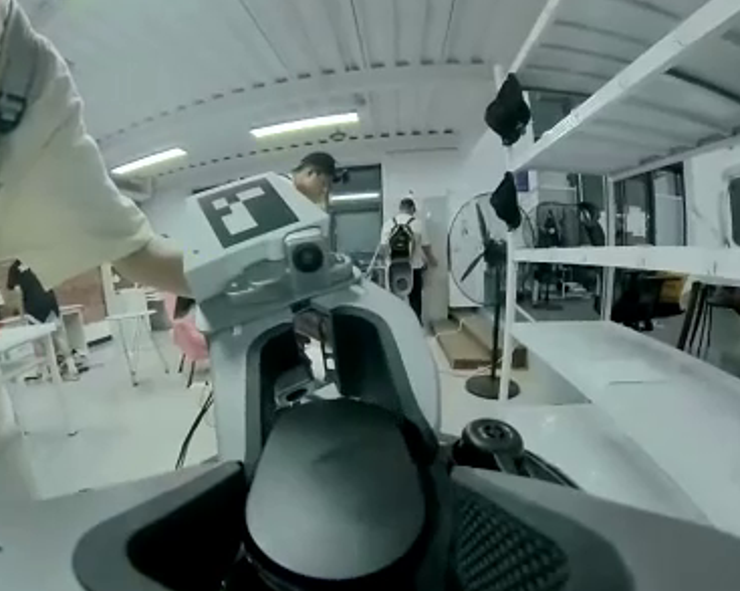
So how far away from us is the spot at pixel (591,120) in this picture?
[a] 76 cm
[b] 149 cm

a

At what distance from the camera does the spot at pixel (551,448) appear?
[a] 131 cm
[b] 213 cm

a

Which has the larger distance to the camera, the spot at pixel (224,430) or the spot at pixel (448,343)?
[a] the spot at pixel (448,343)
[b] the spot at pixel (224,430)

a

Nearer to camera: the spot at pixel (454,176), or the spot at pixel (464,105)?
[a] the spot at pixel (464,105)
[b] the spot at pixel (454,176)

a

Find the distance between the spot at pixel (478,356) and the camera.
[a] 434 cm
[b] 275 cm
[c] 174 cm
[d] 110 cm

b

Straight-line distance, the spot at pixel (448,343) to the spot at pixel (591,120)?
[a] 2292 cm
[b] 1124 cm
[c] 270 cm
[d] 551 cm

c

